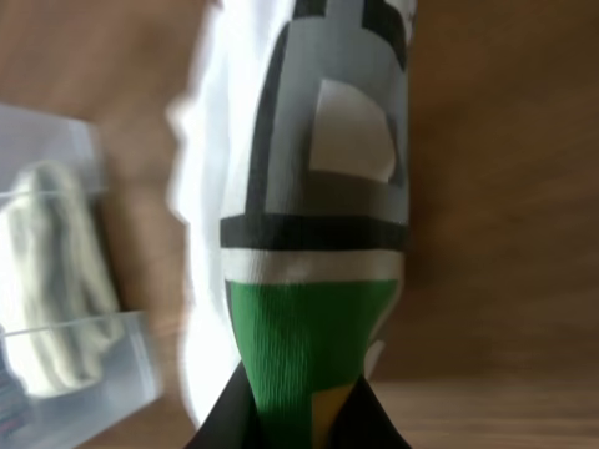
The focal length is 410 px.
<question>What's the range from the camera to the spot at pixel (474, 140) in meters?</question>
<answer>around 0.152 m</answer>
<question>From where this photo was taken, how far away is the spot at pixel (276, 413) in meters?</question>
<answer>around 0.066 m</answer>
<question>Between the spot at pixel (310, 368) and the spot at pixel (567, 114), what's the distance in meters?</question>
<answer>around 0.127 m</answer>
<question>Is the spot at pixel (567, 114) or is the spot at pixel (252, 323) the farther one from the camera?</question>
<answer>the spot at pixel (567, 114)</answer>
